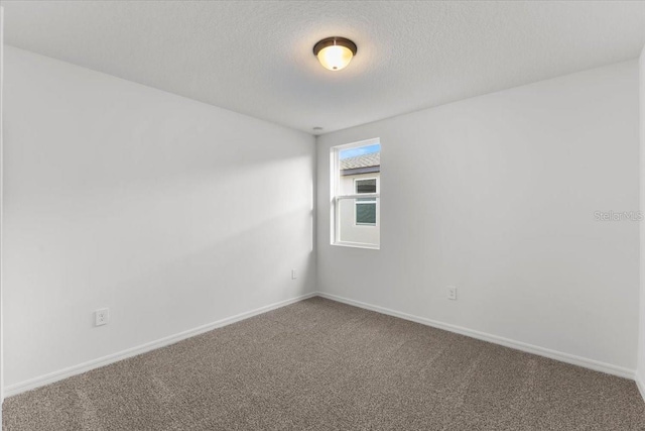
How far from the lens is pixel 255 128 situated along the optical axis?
3.71m

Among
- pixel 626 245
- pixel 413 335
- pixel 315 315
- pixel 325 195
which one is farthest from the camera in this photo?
pixel 325 195

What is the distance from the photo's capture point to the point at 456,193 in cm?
322

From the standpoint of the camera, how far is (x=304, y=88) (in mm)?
2869

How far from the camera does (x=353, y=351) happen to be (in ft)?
9.18

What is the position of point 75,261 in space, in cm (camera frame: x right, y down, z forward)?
(-187, 35, 243)

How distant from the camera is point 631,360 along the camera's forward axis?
7.69 ft

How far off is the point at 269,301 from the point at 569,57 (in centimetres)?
360

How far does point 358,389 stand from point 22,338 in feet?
7.69

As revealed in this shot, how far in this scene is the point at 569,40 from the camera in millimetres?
2111

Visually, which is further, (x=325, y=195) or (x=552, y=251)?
(x=325, y=195)

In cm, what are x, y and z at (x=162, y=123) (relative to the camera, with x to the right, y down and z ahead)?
(-145, -83, 291)

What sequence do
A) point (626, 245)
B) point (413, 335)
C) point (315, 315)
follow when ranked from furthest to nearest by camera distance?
point (315, 315), point (413, 335), point (626, 245)

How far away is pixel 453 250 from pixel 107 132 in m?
3.27

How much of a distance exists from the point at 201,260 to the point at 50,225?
4.00 feet

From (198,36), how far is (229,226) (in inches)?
74.0

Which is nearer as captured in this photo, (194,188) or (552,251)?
(552,251)

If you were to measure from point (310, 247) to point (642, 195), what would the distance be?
330 centimetres

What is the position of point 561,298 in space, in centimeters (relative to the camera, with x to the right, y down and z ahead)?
(195, 67, 262)

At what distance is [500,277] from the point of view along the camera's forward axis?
2.94m

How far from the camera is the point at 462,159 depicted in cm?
317

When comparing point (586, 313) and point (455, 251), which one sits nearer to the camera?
point (586, 313)

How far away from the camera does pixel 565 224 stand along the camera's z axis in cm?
260
